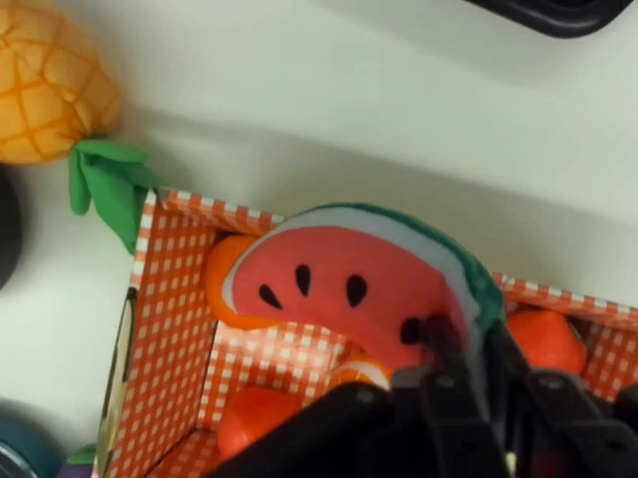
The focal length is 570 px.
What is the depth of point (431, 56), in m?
0.332
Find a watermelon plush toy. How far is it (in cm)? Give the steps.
Location: (356, 271)
Edges: (350, 338), (395, 212)
Size in the image = √((395 - 350)² + (338 - 212)²) = 134 px
True size ≈ 4.3 cm
Distance = focal length · true size / size in the image = 570 · 4.3 / 134 = 18.3 cm
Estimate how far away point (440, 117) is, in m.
0.338
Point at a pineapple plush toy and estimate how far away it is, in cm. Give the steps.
Location: (7, 81)
Edges: (2, 161), (83, 32)
Size in the image = √((83 - 2)² + (161 - 32)²) = 152 px
True size ≈ 7.6 cm
Distance = focal length · true size / size in the image = 570 · 7.6 / 152 = 28.5 cm
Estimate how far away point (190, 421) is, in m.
0.357
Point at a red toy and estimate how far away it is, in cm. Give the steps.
Location: (258, 410)
Edges: (217, 436), (281, 392)
Size in the image = √((281 - 217)² + (436 - 392)²) = 78 px
True size ≈ 4.4 cm
Distance = focal length · true size / size in the image = 570 · 4.4 / 78 = 32.2 cm
